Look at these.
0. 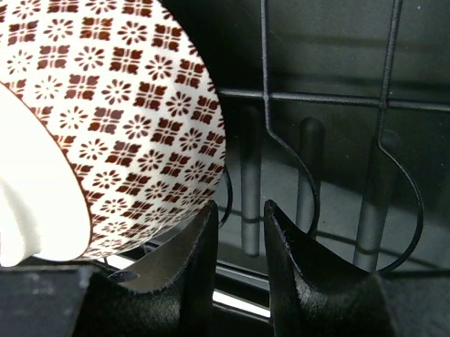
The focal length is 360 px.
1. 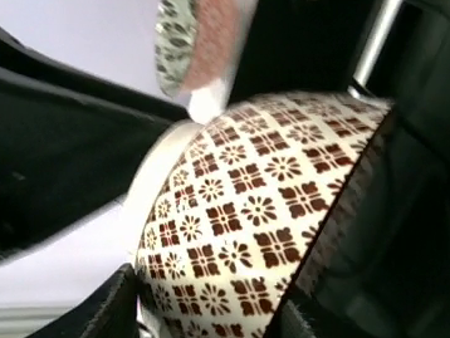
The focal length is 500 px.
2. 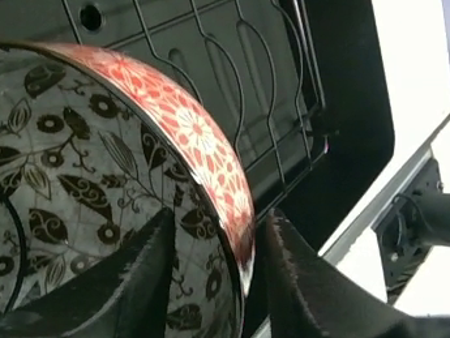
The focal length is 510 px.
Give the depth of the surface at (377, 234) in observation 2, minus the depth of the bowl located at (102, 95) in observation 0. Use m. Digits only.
0.445
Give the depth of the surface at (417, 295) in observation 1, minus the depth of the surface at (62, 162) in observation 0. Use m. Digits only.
0.097
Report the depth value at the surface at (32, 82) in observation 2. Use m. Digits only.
0.161
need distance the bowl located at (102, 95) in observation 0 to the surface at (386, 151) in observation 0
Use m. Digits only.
0.101
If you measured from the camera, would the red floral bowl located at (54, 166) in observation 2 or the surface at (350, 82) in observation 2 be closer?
red floral bowl located at (54, 166) in observation 2
